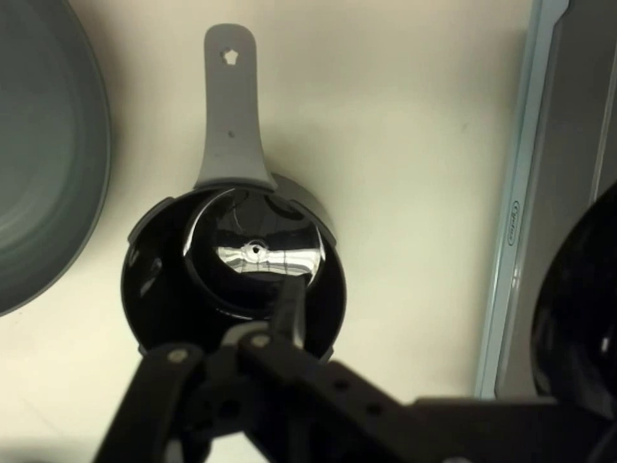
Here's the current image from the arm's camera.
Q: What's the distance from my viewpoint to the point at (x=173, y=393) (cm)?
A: I'd say 9.7 cm.
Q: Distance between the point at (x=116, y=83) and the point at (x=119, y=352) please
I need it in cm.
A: Somewhere around 18.3 cm.
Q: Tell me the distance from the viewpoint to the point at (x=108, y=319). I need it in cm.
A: The depth is 33.8 cm.
